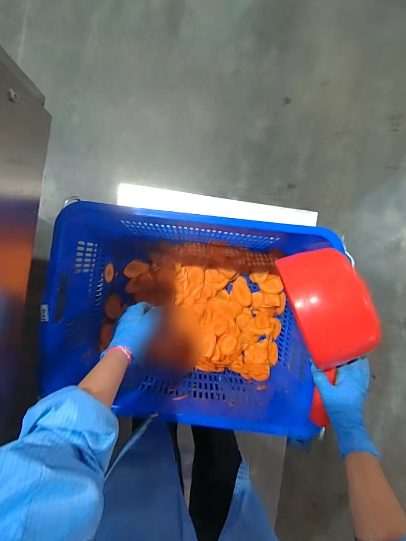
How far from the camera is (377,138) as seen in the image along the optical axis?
184.1 centimetres

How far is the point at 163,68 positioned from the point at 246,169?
2.923ft

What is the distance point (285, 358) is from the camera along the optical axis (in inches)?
32.79

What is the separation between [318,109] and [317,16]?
529mm

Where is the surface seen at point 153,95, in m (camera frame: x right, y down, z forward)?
(-0.344, -1.206, 1.956)

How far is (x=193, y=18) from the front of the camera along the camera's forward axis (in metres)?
2.007

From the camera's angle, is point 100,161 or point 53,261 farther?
point 100,161

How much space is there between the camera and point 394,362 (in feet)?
6.644

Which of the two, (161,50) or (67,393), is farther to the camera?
(161,50)

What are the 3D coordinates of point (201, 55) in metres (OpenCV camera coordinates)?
(-0.017, -1.487, 1.966)

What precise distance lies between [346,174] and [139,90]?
149.2cm

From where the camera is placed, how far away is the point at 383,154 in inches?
73.43

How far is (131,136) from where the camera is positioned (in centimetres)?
199.4

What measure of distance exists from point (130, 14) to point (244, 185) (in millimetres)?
1538

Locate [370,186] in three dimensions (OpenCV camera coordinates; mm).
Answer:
(1074, -542, 1922)

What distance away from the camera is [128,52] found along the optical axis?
192.5cm

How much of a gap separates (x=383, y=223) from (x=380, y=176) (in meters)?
0.298

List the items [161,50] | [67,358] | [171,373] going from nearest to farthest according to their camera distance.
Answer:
[67,358], [171,373], [161,50]

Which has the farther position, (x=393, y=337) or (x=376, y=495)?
(x=393, y=337)

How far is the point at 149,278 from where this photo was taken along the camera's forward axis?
849 millimetres

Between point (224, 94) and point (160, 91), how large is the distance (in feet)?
1.475

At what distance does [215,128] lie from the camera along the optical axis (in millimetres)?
2051

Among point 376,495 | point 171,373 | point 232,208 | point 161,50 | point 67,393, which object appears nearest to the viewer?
point 67,393
